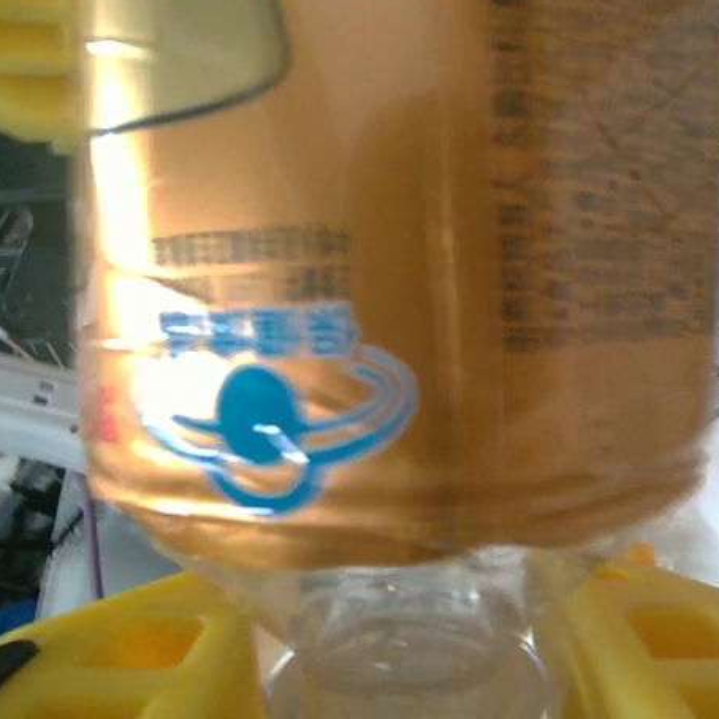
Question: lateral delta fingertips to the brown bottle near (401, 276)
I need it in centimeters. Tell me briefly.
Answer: That's 0.2 cm left.

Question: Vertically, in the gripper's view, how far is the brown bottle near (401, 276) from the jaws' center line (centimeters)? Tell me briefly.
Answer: Approximately 5.5 cm up.

